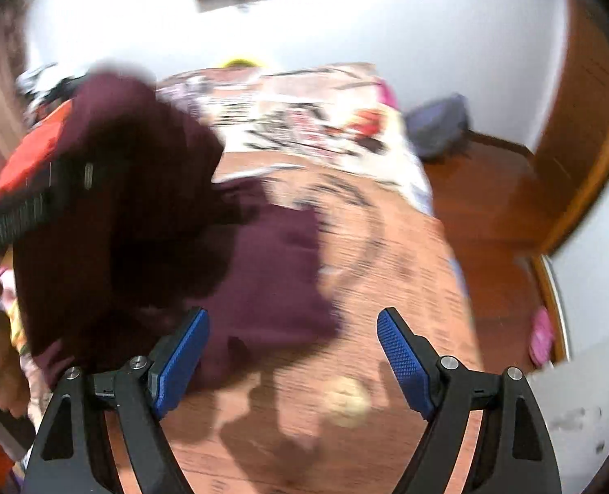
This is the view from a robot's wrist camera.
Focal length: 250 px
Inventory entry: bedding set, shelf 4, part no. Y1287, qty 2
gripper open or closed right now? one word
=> Open
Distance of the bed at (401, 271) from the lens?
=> Maybe 0.243 m.
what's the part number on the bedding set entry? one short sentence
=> The part number is Y1287.
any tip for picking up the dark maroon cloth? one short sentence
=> Pinch a loose edge or fold and lift it slowly so it doesn't bunch up.
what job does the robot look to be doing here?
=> handling or folding clothes
